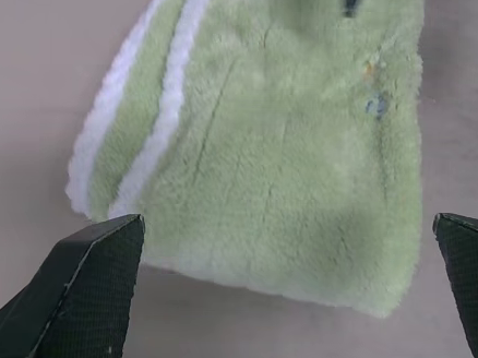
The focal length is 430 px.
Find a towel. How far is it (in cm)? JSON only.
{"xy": [281, 164], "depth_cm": 15.4}
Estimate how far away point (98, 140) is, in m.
0.167
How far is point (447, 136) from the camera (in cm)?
18.2
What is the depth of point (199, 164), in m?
0.155
